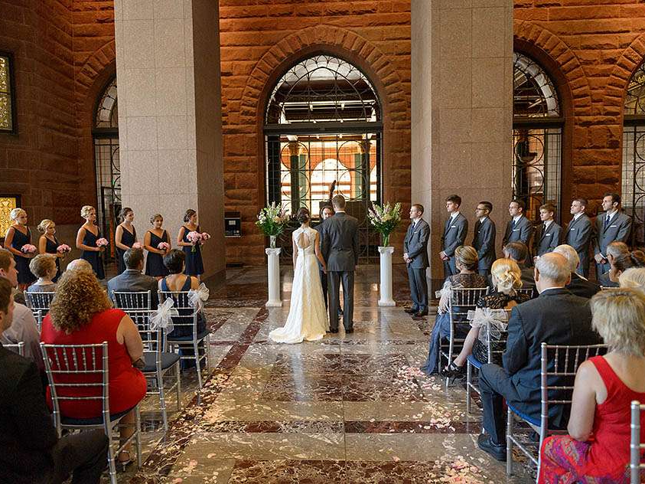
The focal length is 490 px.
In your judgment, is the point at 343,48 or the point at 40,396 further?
the point at 343,48

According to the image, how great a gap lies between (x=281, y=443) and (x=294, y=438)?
101 millimetres

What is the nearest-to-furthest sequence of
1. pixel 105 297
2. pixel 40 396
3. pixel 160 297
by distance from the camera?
pixel 40 396
pixel 105 297
pixel 160 297

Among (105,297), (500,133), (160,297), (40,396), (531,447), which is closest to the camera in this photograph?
(40,396)

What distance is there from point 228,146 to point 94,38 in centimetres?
428

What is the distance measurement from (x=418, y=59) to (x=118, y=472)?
7.92 metres

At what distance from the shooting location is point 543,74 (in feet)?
39.3

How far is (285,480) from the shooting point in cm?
277

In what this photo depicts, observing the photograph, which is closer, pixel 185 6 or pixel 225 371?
pixel 225 371

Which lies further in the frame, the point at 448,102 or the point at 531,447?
the point at 448,102

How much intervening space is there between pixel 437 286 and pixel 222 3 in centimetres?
874

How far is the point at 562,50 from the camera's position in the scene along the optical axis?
1150 centimetres

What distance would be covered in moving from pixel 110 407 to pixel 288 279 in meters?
7.87

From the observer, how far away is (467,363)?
405 centimetres

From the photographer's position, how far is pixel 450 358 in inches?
158

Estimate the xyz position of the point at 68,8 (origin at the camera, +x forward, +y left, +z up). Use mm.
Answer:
(11849, 6207, 5711)

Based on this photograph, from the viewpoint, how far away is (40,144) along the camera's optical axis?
10.8 m

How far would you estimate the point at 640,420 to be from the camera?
73.3 inches

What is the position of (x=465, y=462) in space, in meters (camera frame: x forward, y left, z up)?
(2.95, -0.85, -1.31)

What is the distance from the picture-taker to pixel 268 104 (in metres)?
12.5

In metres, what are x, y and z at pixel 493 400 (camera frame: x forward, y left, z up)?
(3.05, -1.05, -0.97)

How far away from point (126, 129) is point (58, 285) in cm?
639

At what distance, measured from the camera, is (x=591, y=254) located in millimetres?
11899
